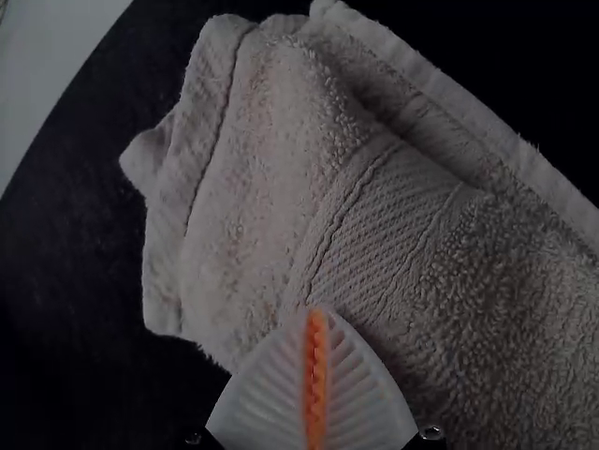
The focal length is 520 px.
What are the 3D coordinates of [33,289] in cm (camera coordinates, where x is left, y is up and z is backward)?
(17.4, -3.5, -28.6)

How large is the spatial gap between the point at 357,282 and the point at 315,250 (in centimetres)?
1.4

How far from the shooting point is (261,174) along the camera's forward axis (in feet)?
0.488

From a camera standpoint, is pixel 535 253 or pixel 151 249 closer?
pixel 535 253

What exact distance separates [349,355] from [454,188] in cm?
5.0

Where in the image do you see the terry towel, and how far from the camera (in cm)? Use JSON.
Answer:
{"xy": [272, 179], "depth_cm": 14.5}

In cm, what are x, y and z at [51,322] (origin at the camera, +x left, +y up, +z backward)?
(14.8, -5.1, -26.3)

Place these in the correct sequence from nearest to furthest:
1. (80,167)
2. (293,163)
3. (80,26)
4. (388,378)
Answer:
1. (388,378)
2. (293,163)
3. (80,167)
4. (80,26)

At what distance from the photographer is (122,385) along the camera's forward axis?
215 millimetres

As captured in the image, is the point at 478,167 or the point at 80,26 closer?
the point at 478,167

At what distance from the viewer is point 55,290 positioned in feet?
0.881

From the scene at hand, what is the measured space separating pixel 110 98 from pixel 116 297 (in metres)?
0.131

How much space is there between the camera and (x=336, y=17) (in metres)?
0.164

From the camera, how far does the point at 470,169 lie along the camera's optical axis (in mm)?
148

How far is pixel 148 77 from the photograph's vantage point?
272 millimetres

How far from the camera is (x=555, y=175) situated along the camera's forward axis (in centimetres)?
13.1

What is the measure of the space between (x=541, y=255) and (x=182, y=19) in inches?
9.40

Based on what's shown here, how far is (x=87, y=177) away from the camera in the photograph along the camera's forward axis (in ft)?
0.913
